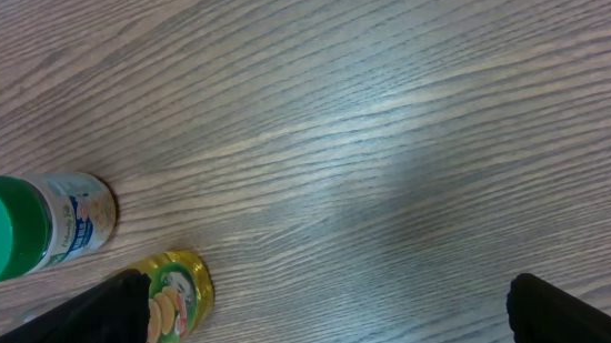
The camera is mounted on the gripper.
the bottle at <49, 210> lateral displacement from the gripper axis	18.6 centimetres to the left
the bottle at <49, 210> along-axis offset from the gripper tips	12.2 centimetres
